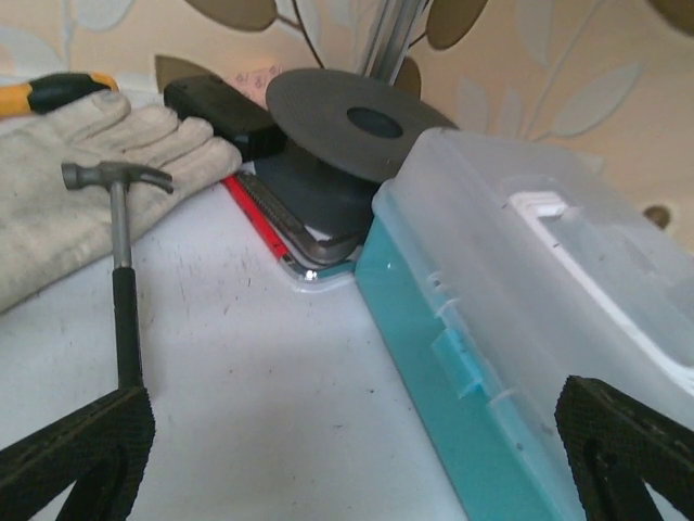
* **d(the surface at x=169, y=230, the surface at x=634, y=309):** 11.1 inches
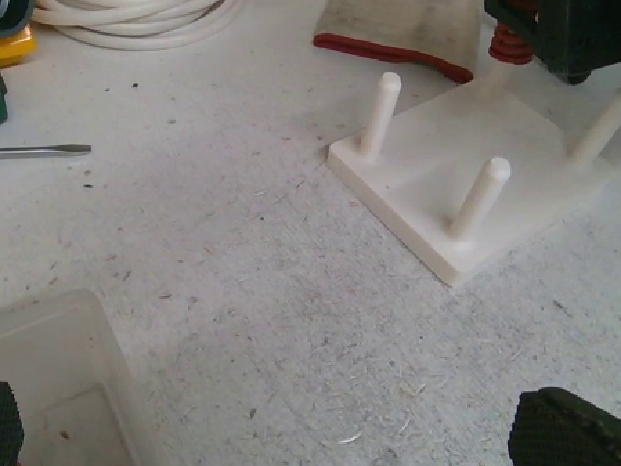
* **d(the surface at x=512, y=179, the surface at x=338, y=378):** 7.2 inches
